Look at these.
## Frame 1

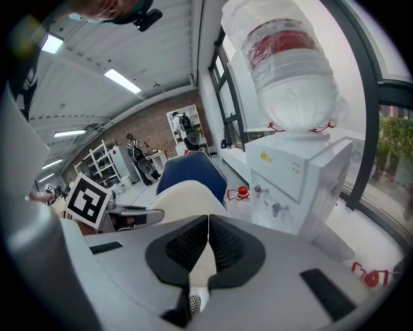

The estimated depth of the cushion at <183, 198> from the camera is 0.8 ft.
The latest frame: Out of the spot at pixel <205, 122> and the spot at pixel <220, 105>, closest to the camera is the spot at pixel <220, 105>.
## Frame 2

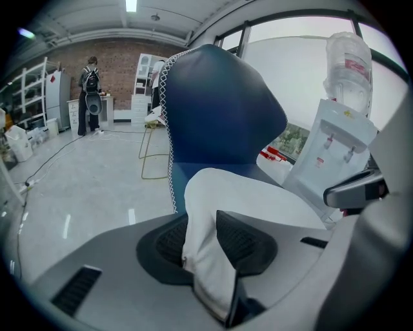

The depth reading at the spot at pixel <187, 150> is 0.9 ft.
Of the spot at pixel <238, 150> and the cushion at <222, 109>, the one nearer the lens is the cushion at <222, 109>.
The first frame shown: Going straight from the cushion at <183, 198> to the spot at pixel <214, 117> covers 8.8 ft.
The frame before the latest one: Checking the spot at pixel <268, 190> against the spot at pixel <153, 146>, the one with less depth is the spot at pixel <268, 190>.
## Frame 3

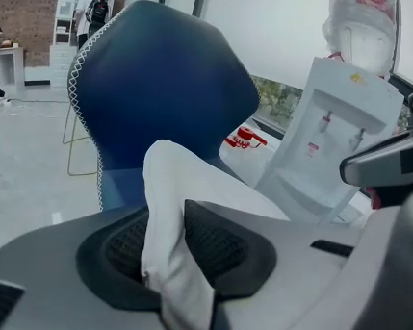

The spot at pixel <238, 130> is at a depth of 1.9 ft.
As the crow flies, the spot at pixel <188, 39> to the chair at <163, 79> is 0.4 ft.
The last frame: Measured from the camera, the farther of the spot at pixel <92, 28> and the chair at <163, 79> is the spot at pixel <92, 28>.
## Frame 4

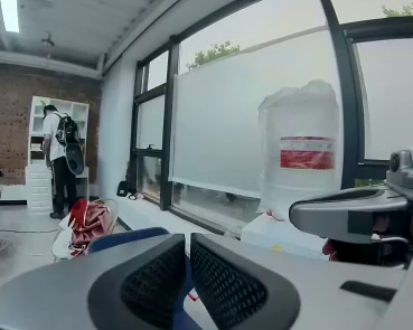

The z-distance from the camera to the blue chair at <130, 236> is 1.8 ft.
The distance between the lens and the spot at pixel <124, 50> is 7.5 ft.
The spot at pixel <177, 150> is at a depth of 6.6 ft.
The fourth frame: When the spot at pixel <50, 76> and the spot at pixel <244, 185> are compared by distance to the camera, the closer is the spot at pixel <244, 185>.
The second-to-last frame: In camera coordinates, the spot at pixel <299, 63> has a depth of 2.9 ft.
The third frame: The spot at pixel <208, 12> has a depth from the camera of 3.6 ft.
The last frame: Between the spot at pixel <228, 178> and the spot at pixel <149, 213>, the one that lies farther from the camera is the spot at pixel <149, 213>.
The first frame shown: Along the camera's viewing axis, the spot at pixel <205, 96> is 8.2 ft out.
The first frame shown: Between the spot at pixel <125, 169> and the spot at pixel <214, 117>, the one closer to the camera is the spot at pixel <214, 117>.
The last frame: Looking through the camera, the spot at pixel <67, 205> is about 7.0 ft away.
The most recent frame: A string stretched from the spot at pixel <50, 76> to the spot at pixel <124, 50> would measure 5.2 ft.
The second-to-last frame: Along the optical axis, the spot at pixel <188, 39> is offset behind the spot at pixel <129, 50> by 0.2 ft.
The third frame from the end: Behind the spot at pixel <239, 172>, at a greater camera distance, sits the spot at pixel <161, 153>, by 2.9 ft.
